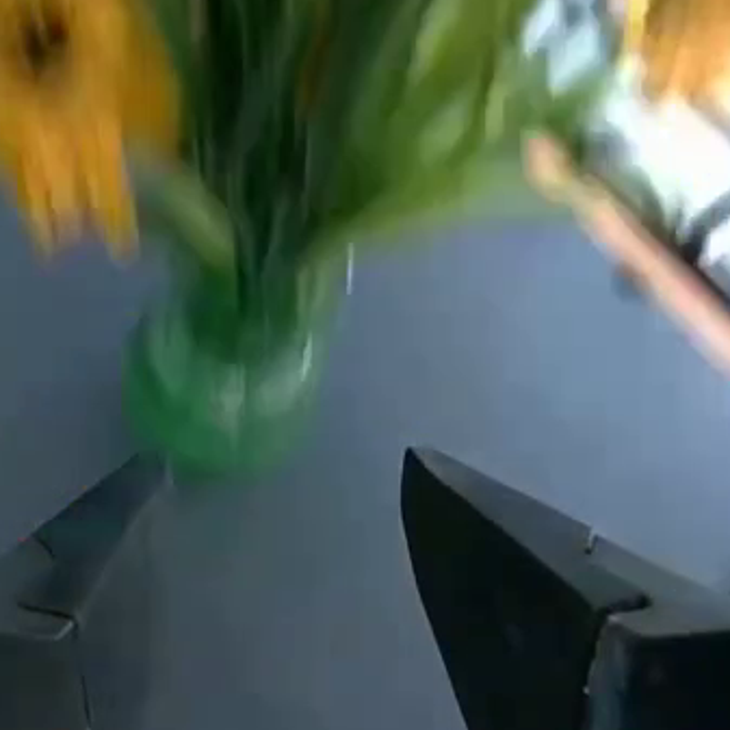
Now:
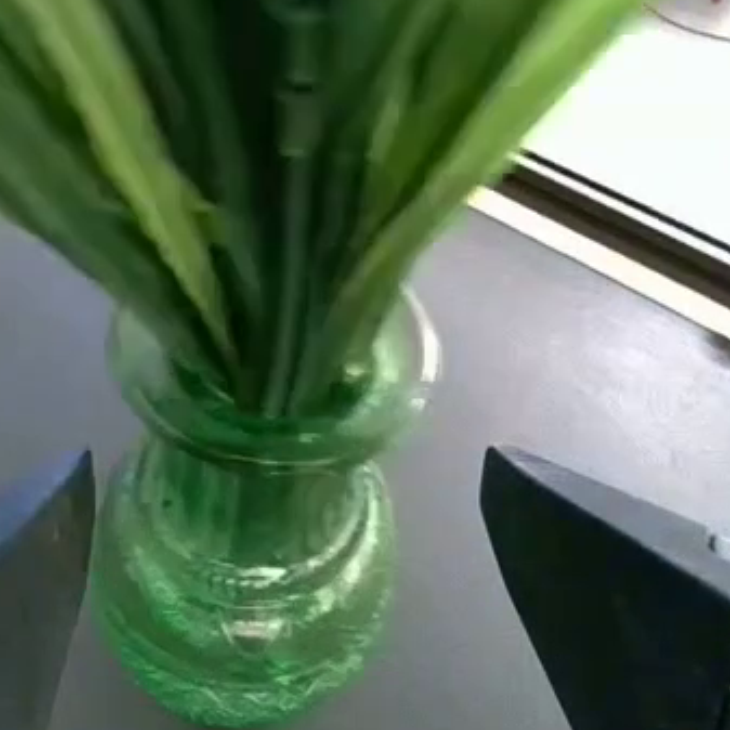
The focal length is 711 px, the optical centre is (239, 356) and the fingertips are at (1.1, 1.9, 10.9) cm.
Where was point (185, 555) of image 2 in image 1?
[186, 359]
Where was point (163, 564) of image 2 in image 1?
[172, 366]
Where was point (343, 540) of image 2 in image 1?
[287, 359]
